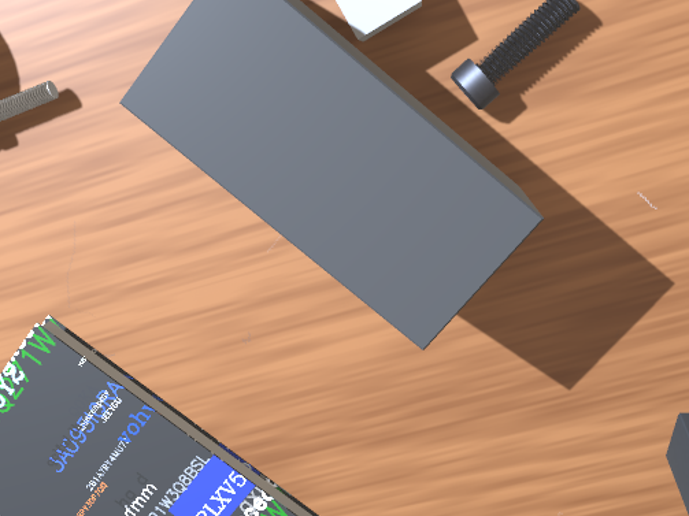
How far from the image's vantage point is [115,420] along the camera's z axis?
358 millimetres

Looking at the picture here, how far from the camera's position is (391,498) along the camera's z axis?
14.48 inches

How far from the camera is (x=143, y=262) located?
0.353 m

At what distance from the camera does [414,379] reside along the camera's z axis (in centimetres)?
35.4

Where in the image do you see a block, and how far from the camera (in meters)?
[330,151], 0.261 meters

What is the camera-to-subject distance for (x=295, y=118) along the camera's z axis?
0.260 metres

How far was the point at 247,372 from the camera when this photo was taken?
360 millimetres

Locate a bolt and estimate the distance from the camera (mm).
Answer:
[514,48], 305 mm

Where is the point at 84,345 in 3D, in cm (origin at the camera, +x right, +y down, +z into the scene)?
(-11.6, 3.9, 36.4)

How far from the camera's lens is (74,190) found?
1.145 ft

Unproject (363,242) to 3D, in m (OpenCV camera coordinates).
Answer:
(0.006, -0.005, 0.267)

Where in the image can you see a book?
[114, 493]

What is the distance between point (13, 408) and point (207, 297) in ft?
0.331

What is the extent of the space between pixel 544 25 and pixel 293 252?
0.444ft

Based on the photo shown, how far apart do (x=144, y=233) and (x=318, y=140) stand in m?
0.122

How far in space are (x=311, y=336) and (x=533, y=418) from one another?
4.07 inches

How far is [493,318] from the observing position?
34.4cm
